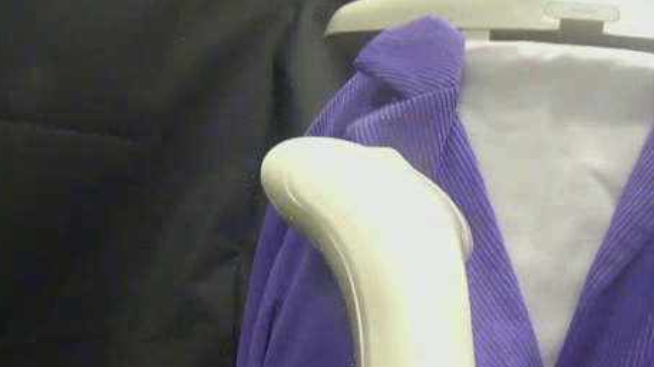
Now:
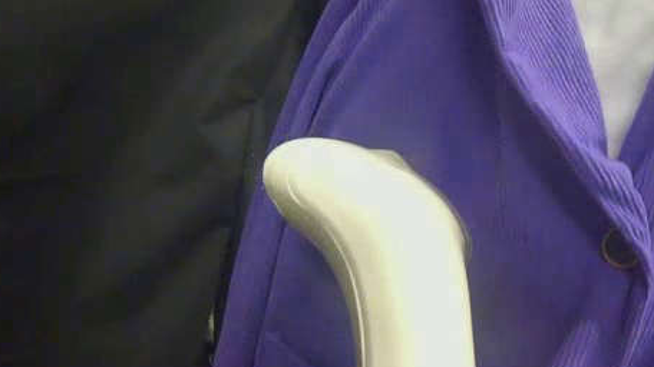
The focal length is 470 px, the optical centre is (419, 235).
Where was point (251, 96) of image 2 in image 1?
[234, 249]
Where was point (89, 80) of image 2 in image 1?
[73, 246]
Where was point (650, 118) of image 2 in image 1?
[582, 336]
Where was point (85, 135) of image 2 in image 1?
[77, 300]
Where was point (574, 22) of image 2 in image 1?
[497, 237]
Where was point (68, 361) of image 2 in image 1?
out of view
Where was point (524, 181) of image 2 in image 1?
out of view
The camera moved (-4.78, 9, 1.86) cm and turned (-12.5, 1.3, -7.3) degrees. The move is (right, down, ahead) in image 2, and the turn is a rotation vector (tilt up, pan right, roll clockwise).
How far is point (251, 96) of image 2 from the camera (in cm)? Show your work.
Same point in image 1: (234, 249)
Lens distortion: too large to triangulate
Depth by eye ≈ 80.4 cm
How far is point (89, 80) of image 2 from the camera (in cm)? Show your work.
Same point in image 1: (73, 246)
Lens distortion: too large to triangulate
Depth by eye ≈ 53.5 cm
